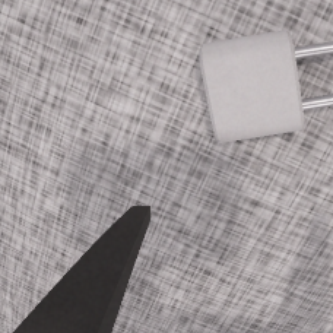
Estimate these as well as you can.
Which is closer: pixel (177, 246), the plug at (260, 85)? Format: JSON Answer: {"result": "plug at (260, 85)"}
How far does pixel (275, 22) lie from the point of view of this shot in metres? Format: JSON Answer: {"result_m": 0.145}
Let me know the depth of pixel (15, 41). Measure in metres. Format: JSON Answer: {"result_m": 0.167}
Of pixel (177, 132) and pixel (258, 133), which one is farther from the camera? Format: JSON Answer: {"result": "pixel (177, 132)"}
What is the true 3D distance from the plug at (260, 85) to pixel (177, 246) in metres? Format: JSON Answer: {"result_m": 0.087}
